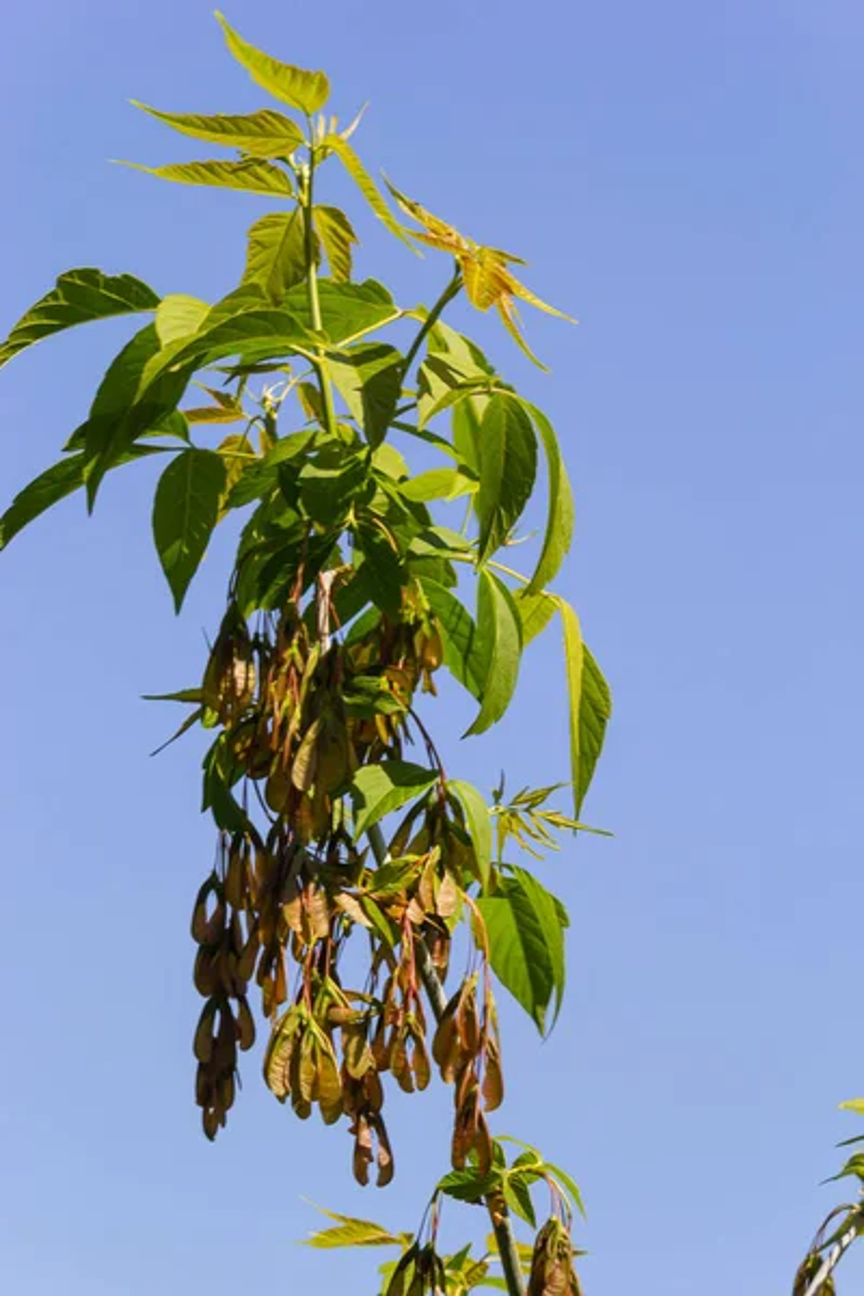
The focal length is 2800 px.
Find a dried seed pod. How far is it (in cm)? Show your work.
Pixel: (329, 1083)
Edges: (322, 1033), (331, 1124)
Size in pixels = √((331 − 322)² + (1124 − 1033)²) = 91 px
Actual size ≈ 3.1 cm
Depth = focal length × actual size ÷ size in pixels = 2800 × 3.1 ÷ 91 = 95.4 cm
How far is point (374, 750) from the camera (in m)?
1.040
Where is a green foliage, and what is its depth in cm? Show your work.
Pixel: (525, 942)
Edges: (510, 867), (545, 1027)
Size in pixels = √((545 − 510)² + (1027 − 867)²) = 164 px
Actual size ≈ 6.2 cm
Depth = focal length × actual size ÷ size in pixels = 2800 × 6.2 ÷ 164 = 105.9 cm
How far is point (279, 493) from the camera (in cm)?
105.4
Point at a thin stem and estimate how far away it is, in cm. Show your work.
Pixel: (314, 286)
Edges: (309, 124), (331, 433)
Size in pixels = √((331 − 309)² + (433 − 124)²) = 310 px
Actual size ≈ 12.2 cm
Depth = focal length × actual size ÷ size in pixels = 2800 × 12.2 ÷ 310 = 110.2 cm
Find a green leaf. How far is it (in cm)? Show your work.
Pixel: (584, 705)
Edges: (562, 599), (577, 817)
Size in pixels = √((577 − 562)² + (817 − 599)²) = 219 px
Actual size ≈ 8.4 cm
Depth = focal length × actual size ÷ size in pixels = 2800 × 8.4 ÷ 219 = 107.4 cm
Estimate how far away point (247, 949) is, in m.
0.998
